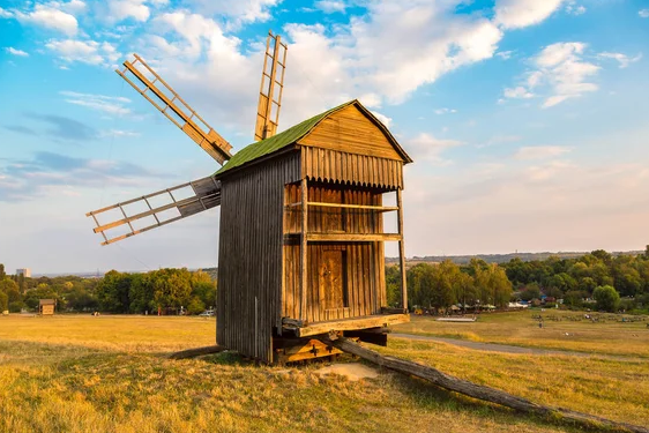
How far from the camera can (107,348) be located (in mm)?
20583

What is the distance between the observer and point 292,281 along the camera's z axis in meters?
13.1

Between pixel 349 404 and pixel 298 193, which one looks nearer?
pixel 349 404

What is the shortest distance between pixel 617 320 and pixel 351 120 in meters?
70.0

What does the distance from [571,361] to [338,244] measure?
11100 mm

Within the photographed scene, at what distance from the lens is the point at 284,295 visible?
12.8m

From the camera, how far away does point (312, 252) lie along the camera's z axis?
45.5 feet

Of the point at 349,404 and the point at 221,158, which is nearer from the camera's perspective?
the point at 349,404

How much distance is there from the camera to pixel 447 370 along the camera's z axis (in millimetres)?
13310

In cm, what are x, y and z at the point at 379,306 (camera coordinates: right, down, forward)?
(198, 325, 1496)

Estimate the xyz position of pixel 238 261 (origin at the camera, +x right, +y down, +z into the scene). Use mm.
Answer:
(-3104, 1623, 15026)

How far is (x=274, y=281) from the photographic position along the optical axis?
12.9m

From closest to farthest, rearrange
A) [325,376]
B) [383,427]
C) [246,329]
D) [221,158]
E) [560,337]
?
[383,427] → [325,376] → [246,329] → [221,158] → [560,337]

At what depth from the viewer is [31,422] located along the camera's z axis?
7819mm

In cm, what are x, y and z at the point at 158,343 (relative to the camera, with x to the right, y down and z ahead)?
(-964, 739, 2427)

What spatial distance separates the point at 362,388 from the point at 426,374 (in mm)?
1762

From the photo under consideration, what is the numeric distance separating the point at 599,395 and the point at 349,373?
6.90 m

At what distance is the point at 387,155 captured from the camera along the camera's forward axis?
1448cm

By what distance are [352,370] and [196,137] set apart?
11.5m

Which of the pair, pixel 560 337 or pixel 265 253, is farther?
pixel 560 337

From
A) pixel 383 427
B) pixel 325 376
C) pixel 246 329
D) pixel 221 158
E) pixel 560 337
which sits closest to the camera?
pixel 383 427

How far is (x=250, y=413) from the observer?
9.09 meters

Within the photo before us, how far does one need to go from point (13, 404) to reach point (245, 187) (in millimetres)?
8761
